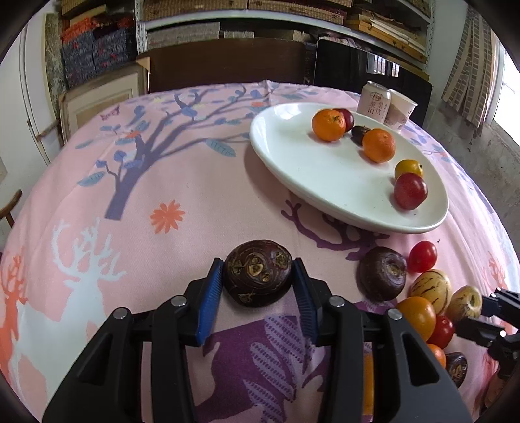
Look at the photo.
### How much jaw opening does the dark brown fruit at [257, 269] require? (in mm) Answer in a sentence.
A gripper closing on the dark brown fruit at [257, 269] needs an opening of about 37 millimeters.

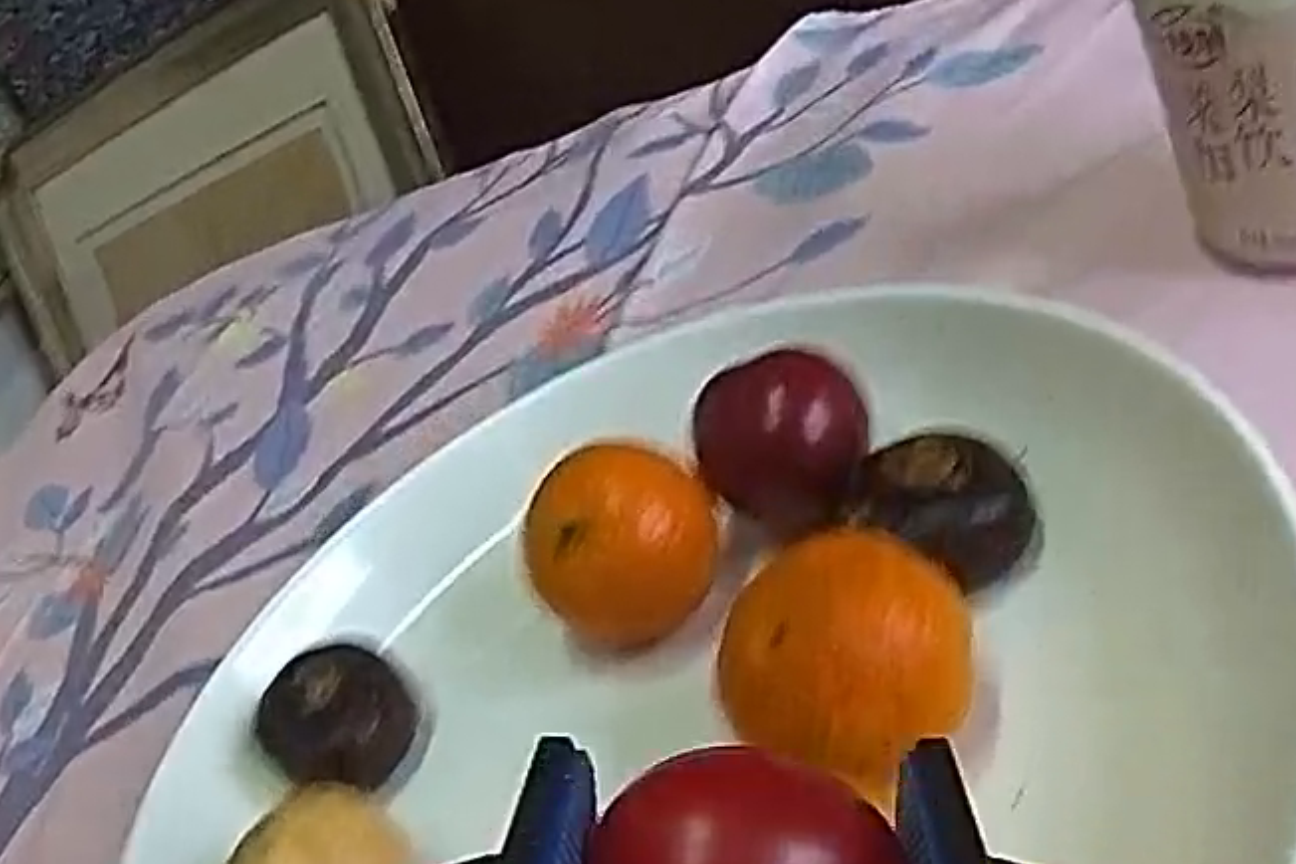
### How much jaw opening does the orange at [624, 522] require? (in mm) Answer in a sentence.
A gripper closing on the orange at [624, 522] needs an opening of about 42 millimeters.

